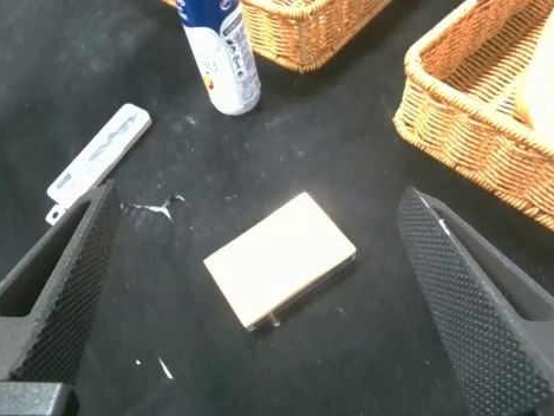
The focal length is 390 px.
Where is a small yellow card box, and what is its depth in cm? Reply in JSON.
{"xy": [294, 248], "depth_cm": 28.4}
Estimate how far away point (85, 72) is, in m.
0.468
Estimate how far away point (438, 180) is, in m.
0.297
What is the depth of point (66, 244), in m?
0.103
